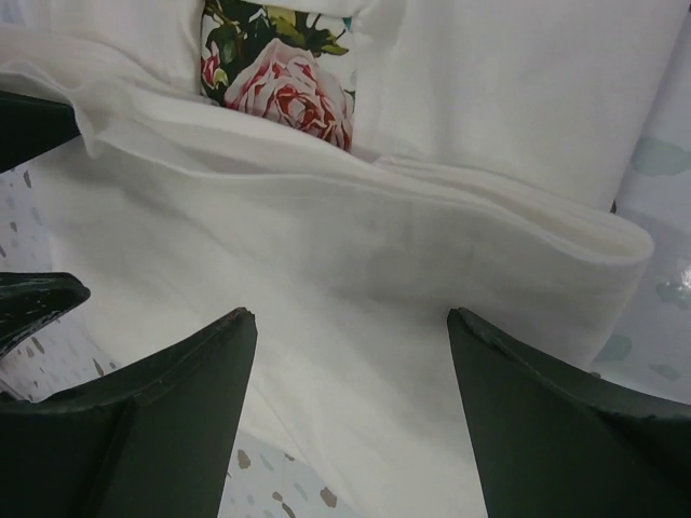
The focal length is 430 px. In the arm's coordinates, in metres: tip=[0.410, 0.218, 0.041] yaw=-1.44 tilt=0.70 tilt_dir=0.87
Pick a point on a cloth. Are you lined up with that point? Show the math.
Cloth: at (190, 210)
Spot straight below the gripper: (373, 296)
Offset right in the image ≈ -0.099 m
Offset up in the image ≈ 0.021 m
Image right, in the arm's axes = (cos(yaw), sin(yaw)) = (cos(-1.44), sin(-1.44)) = (0.130, -0.991)
Image up, in the arm's axes = (-sin(yaw), cos(yaw)) = (0.991, 0.130)
Move = offset right × image right + offset up × image up = -0.099 × (0.130, -0.991) + 0.021 × (0.991, 0.130) = (0.008, 0.101) m
Target = tip + move = (0.410, 0.218) + (0.008, 0.101) = (0.418, 0.319) m
Distance to move = √(0.008² + 0.101²) = 0.101 m
Lined up (within 0.02 m)? 0.101 ≥ 0.02, so no
